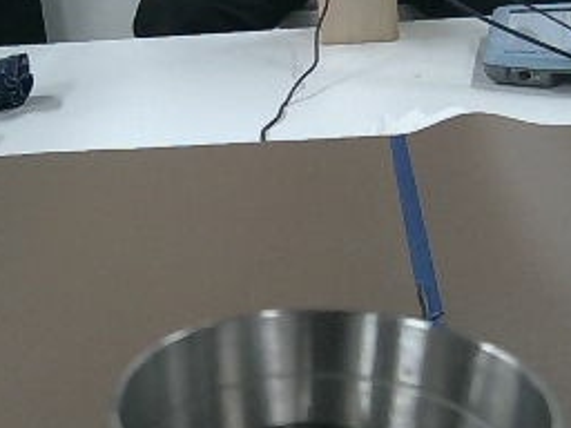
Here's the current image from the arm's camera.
Point (74, 261) and point (79, 139): which is further from the camera?
point (79, 139)

Answer this for the image: point (471, 63) closer to the camera than point (277, 1)? Answer yes or no.
Yes.

Depth of point (195, 150) from the viewer? Measure in centimeters. Leave out the unit.
66.0

Is point (558, 388) in excess of 98 cm from the lens? Answer yes or no.
No.

